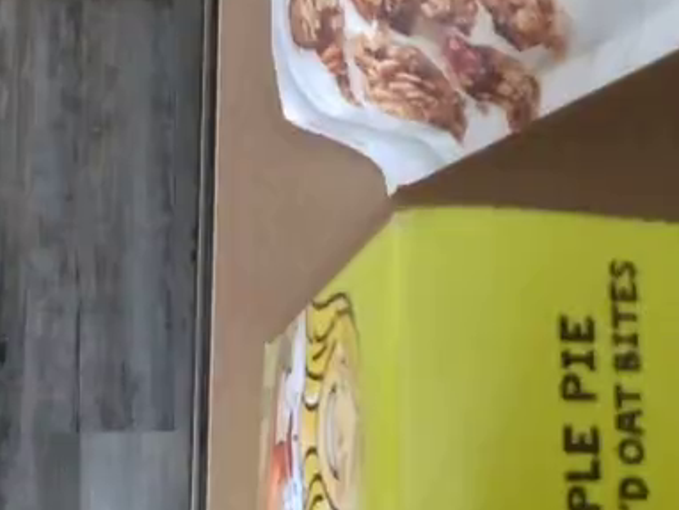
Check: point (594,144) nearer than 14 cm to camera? No.
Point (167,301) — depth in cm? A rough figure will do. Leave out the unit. 99
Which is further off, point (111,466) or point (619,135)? point (111,466)
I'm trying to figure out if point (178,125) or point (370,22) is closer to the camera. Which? point (370,22)
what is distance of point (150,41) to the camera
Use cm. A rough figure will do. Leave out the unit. 104
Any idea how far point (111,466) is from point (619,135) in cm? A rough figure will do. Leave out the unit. 75
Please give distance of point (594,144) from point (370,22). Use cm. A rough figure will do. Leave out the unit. 9
